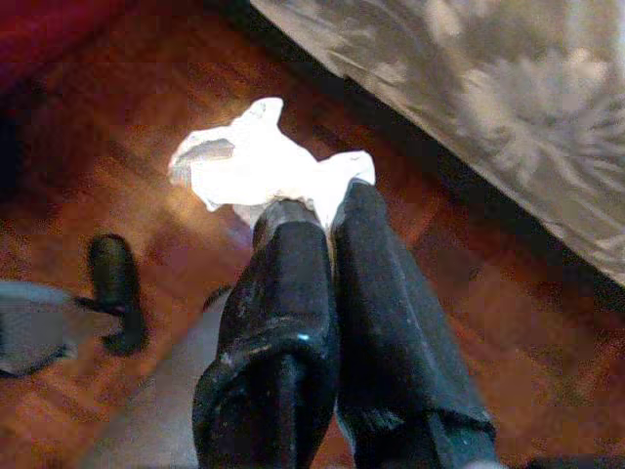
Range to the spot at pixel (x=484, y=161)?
About 40.9 centimetres
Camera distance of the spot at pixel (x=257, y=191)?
About 9.3 centimetres
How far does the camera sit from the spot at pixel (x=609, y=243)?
About 42.8 centimetres
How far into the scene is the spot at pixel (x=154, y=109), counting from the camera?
About 63.4 centimetres
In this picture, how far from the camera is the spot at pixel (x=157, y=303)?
About 66.4 centimetres
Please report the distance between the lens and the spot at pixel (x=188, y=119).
About 63.7 centimetres
